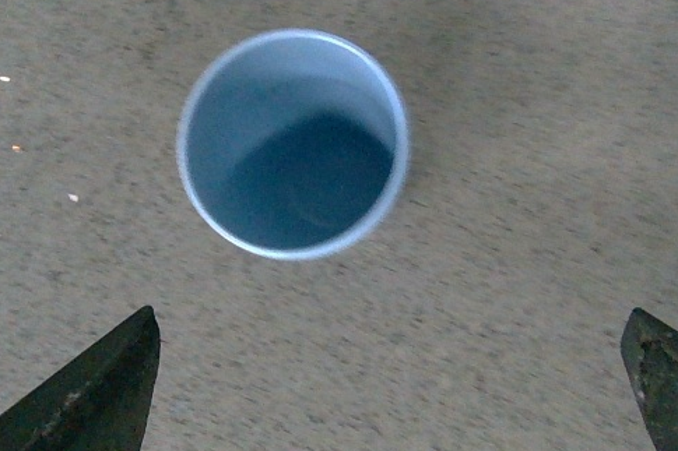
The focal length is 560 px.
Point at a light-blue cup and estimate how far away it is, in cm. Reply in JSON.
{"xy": [299, 180], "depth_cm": 28.4}
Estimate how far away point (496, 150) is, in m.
0.277
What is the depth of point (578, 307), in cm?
26.2
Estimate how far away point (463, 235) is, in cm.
27.4
